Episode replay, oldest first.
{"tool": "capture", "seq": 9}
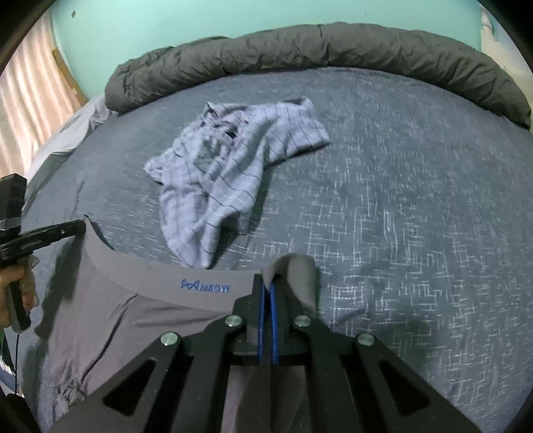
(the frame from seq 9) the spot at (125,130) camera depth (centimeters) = 46.2
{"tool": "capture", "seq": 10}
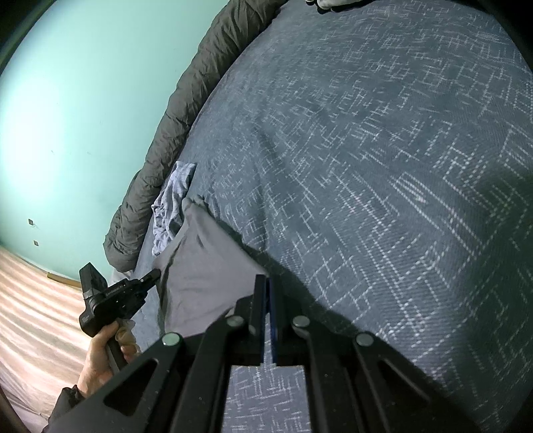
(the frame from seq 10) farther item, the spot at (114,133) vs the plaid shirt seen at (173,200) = spot at (114,133)
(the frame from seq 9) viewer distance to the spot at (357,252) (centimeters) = 14.3
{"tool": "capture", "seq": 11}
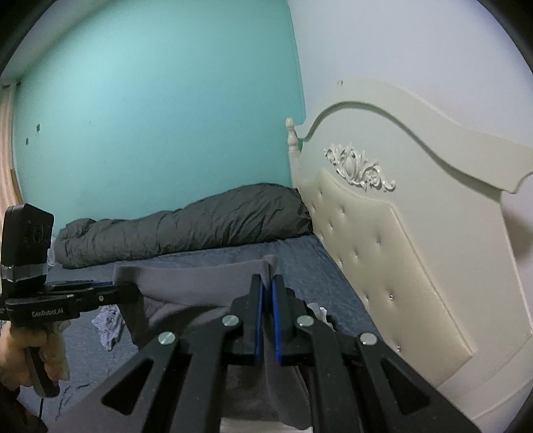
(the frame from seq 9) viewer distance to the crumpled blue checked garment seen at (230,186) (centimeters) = 17.5
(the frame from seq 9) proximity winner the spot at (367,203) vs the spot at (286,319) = spot at (286,319)
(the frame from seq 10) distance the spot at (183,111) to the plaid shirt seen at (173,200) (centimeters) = 47.2
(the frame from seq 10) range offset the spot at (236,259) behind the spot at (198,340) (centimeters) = 9.9
